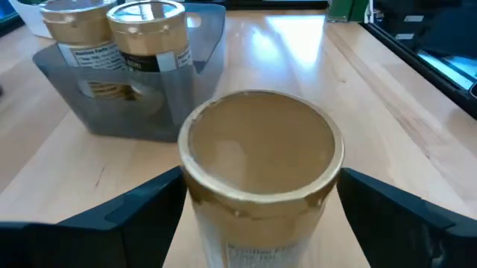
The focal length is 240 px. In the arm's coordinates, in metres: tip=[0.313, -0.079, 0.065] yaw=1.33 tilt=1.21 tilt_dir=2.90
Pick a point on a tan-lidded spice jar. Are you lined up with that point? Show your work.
Tan-lidded spice jar: pixel (261, 156)
Going straight down, the gripper lands at: (255, 254)
Offset right in the picture ≈ 0.000 m
Offset up in the picture ≈ 0.014 m
Picture right, in the arm's axes = (cos(yaw), sin(yaw)) = (cos(1.33), sin(1.33)) = (0.238, 0.971)
Picture up, in the arm's axes = (-sin(yaw), cos(yaw)) = (-0.971, 0.238)
Move = offset right * picture right + offset up * picture up = 0.000 * (0.238, 0.971) + 0.014 * (-0.971, 0.238) = (-0.014, 0.003) m
Target = tip + move = (0.313, -0.079) + (-0.014, 0.003) = (0.299, -0.076) m
Length of the move = sqrt((-0.014)^2 + 0.003^2) = 0.014 m
Lined up (within 0.02 m)? 0.014 < 0.02, so yes
